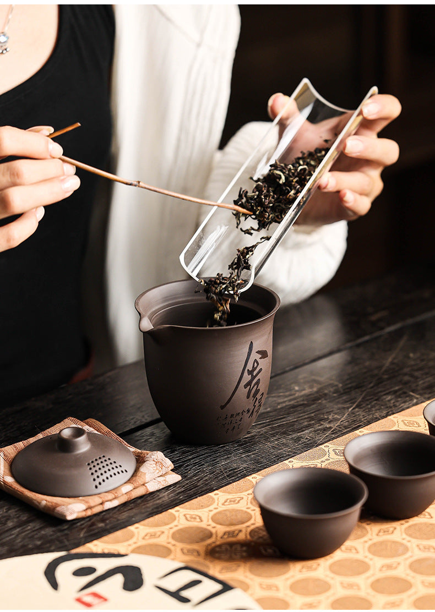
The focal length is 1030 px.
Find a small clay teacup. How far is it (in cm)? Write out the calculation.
Position in the image: (310, 509)
Edges: (261, 512), (362, 506)
Span in pixels = sqrt((362 - 261)^2 + (512 - 506)^2) = 101 px
Physical span ≈ 5.4 cm
Distance = focal length * physical span / span in pixels = 1030 * 5.4 / 101 = 55.1 cm
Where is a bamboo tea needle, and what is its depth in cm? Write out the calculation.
Position in the image: (139, 181)
Edges: (50, 137), (249, 213)
Span in pixels = sqrt((249 - 50)^2 + (213 - 137)^2) = 213 px
Physical span ≈ 13.1 cm
Distance = focal length * physical span / span in pixels = 1030 * 13.1 / 213 = 63.3 cm
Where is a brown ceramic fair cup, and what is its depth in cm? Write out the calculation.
Position in the image: (206, 360)
Edges: (191, 279), (220, 443)
Span in pixels = sqrt((220 - 191)^2 + (443 - 279)^2) = 167 px
Physical span ≈ 10.4 cm
Distance = focal length * physical span / span in pixels = 1030 * 10.4 / 167 = 64.1 cm
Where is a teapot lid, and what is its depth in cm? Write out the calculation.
Position in the image: (74, 464)
Edges: (11, 467), (135, 460)
Span in pixels = sqrt((135 - 11)^2 + (467 - 460)^2) = 124 px
Physical span ≈ 7.3 cm
Distance = focal length * physical span / span in pixels = 1030 * 7.3 / 124 = 60.6 cm
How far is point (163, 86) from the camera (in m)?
0.99
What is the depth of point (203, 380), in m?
0.63
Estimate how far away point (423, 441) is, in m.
0.59
